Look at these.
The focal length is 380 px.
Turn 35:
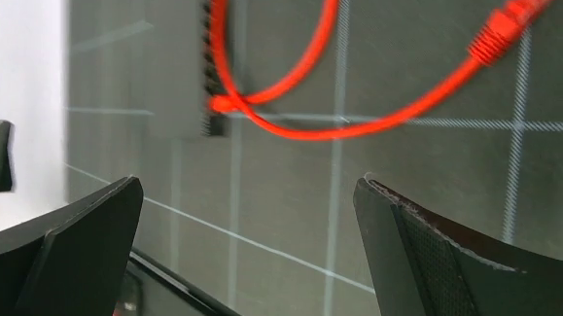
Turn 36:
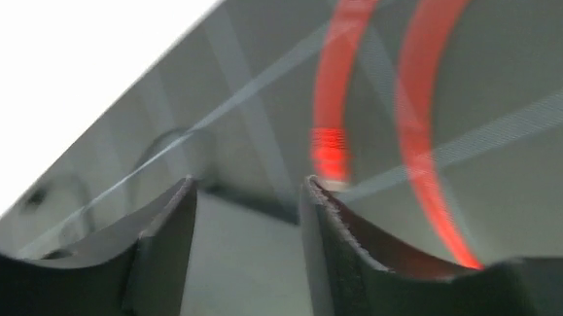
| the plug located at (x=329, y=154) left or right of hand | right |
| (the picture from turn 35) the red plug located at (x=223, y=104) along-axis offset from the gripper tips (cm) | 15.2 |
